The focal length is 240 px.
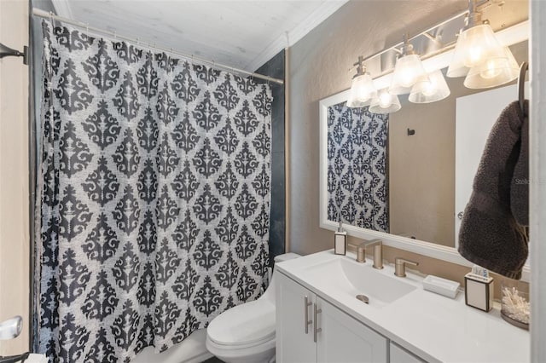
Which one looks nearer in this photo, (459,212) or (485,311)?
(485,311)

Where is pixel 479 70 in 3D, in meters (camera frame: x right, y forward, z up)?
(0.77, 0.88, 0.41)

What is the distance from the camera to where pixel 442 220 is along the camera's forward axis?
104 cm

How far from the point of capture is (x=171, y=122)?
154 cm

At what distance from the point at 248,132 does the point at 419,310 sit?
4.98 feet

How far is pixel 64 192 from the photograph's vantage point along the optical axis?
122 cm

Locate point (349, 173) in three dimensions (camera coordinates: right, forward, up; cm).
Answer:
(48, 151, 5)

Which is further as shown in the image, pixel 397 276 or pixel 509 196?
pixel 397 276

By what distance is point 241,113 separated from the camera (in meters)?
1.85

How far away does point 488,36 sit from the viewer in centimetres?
83

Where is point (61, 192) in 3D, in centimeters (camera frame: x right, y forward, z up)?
(-108, 122, -5)

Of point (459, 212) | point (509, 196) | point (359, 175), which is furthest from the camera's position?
point (359, 175)

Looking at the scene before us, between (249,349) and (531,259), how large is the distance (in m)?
1.41

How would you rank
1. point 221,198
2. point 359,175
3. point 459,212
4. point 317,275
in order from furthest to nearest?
point 221,198, point 359,175, point 317,275, point 459,212

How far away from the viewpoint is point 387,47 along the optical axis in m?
1.24

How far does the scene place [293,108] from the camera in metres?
1.92

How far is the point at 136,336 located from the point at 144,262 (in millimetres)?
439

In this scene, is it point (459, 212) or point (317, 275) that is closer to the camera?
point (459, 212)

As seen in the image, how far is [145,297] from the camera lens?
1497 mm

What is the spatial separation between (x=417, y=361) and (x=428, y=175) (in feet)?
2.46

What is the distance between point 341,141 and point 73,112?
1518 mm

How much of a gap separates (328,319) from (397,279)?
0.38 m

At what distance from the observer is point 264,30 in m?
1.84
